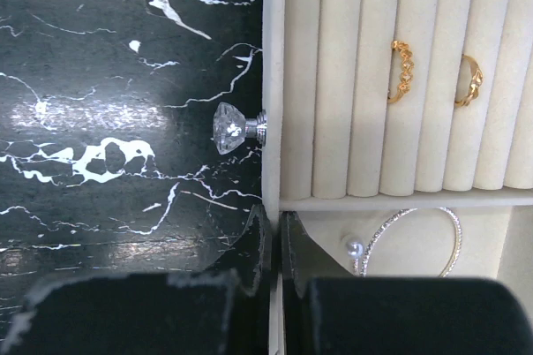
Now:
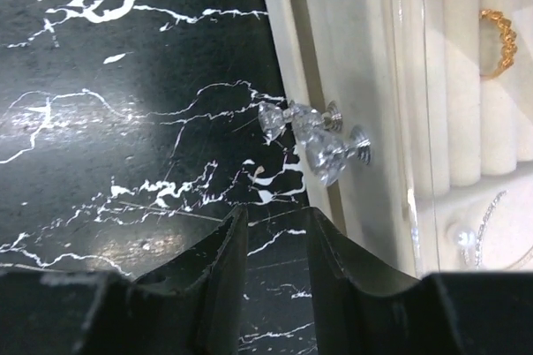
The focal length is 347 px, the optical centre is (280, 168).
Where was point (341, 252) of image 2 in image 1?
on the gripper
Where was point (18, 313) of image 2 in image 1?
on the gripper
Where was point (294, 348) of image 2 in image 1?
hidden
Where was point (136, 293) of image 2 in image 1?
on the gripper
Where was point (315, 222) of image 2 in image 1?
on the gripper
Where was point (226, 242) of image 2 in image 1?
on the gripper
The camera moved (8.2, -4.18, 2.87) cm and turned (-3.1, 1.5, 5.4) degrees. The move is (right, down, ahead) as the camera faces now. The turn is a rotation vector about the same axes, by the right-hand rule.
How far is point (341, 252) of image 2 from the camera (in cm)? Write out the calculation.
In image 1: it moves with the camera, so can't triangulate
Estimated depth ≈ 9.2 cm
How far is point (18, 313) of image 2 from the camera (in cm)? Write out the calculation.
In image 1: it moves with the camera, so can't triangulate
Estimated depth ≈ 3.2 cm
